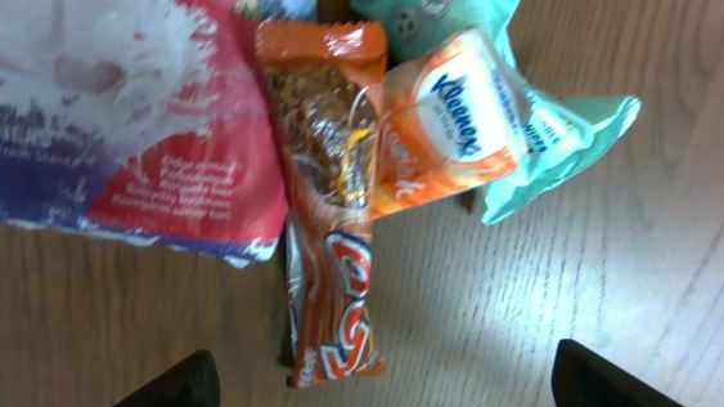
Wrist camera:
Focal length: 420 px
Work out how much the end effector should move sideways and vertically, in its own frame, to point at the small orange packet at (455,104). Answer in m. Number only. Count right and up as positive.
[0.027, 0.050]

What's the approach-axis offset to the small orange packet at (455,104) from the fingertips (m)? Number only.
0.078

